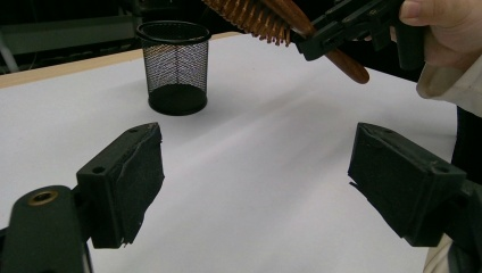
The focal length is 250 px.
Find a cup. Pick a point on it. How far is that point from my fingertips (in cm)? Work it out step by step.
Where the fingertips would meet: at (263, 140), depth: about 11.2 cm
Cup: at (173, 101), depth: about 31.8 cm
Forward = object depth - fingertip depth = 31.8 - 11.2 = 20.6 cm
Right of the fingertips: about -9.7 cm
Down from the fingertips: about -4.7 cm
Distance = sqrt(forward^2 + right^2 + down^2) = sqrt(20.6^2 + (-9.7)^2 + (-4.7)^2) = 23.2 cm
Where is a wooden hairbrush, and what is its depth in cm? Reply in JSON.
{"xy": [266, 18], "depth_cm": 20.8}
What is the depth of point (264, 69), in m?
0.49
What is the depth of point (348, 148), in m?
0.32
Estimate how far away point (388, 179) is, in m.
0.08
